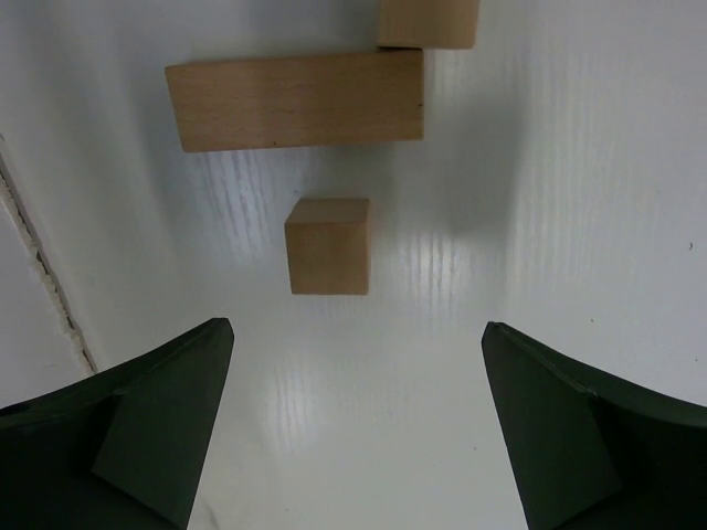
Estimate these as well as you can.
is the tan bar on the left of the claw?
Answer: yes
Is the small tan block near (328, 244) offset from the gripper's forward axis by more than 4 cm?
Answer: no
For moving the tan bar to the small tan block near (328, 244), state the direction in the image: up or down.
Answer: down
